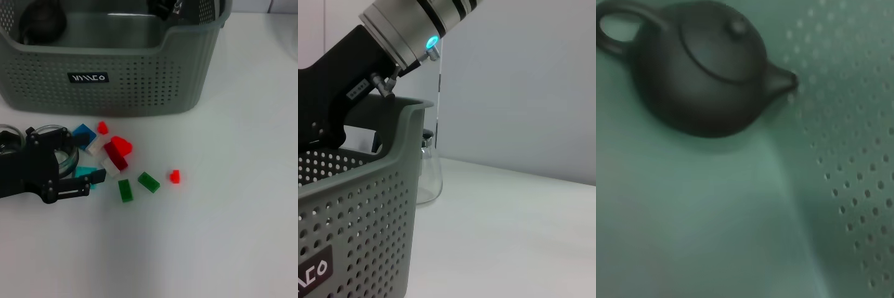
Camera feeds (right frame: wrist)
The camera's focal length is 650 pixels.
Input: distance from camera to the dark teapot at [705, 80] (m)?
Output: The dark teapot at [705, 80] sits about 0.34 m away.
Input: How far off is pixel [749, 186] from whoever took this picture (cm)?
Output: It's roughly 38 cm from the lens.
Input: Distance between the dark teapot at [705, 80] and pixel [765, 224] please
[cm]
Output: I get 9 cm.
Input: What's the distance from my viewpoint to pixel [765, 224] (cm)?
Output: Roughly 37 cm.
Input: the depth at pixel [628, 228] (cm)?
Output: The depth is 32 cm.
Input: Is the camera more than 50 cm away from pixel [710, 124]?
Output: No
